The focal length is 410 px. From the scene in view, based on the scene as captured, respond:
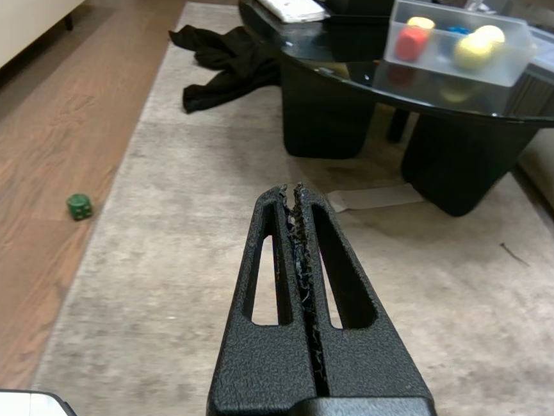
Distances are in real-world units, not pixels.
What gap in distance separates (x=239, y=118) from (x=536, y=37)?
83.0cm

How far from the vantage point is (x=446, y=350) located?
33.00 inches

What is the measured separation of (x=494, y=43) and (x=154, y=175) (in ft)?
2.732

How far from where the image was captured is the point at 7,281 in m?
0.831

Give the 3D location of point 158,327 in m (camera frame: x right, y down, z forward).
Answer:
(-0.233, 0.232, 0.793)

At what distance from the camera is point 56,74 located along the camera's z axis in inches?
58.95

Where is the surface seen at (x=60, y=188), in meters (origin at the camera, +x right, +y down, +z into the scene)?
(-0.568, -0.051, 1.054)

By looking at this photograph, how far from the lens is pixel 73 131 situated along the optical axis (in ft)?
4.092

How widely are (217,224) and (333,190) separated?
13.57 inches

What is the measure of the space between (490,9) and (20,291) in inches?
51.76

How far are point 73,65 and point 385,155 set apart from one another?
120.8 cm

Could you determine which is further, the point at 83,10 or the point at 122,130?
the point at 83,10

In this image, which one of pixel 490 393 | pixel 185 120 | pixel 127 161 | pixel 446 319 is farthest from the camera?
pixel 185 120

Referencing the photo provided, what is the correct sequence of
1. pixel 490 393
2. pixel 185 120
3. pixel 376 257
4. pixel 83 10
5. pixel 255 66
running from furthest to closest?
pixel 83 10, pixel 255 66, pixel 185 120, pixel 376 257, pixel 490 393

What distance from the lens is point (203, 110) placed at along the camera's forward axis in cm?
141.8

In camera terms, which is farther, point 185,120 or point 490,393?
point 185,120

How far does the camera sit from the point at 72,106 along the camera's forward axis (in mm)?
1352

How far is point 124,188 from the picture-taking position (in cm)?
107.8

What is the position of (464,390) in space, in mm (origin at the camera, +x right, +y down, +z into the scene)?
(340, 333, 780)

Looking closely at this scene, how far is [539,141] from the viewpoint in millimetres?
1306

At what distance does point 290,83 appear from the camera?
1.103 metres

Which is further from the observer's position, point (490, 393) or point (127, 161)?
point (127, 161)

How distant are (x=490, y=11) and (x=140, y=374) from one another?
3.892 ft
